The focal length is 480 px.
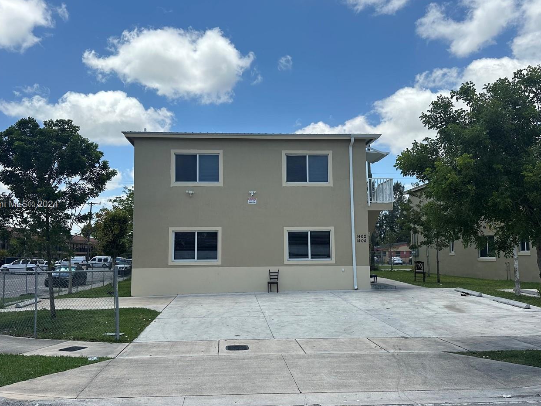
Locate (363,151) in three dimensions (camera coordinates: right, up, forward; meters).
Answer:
(3.71, 2.08, 19.06)

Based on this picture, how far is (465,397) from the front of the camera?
6.77 m

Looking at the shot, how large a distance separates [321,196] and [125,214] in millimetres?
14536

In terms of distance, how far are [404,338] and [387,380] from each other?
3.33m

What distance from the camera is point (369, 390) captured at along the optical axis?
703 cm

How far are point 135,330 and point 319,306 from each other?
231 inches

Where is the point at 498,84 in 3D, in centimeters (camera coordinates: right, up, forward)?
(434, 226, 911)

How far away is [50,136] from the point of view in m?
13.1

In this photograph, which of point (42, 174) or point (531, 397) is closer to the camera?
point (531, 397)

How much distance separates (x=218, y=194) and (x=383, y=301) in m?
7.33

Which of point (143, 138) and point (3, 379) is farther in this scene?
point (143, 138)

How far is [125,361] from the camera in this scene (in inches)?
336

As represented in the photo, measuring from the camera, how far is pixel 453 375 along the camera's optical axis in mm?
7762

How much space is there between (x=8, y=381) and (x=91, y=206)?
7.99 metres

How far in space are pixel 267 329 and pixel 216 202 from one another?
7.74 m

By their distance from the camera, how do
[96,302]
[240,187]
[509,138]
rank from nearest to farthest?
[509,138], [96,302], [240,187]

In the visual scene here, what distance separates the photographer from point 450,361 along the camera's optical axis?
8.63m

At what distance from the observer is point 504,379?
7.57 m

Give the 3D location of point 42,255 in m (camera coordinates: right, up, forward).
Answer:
(-6.37, -1.47, 13.19)

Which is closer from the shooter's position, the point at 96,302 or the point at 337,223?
the point at 96,302

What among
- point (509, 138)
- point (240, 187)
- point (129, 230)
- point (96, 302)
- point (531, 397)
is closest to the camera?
point (531, 397)

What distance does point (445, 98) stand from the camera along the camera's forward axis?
10.0 meters

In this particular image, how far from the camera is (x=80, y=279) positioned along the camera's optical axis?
1877cm
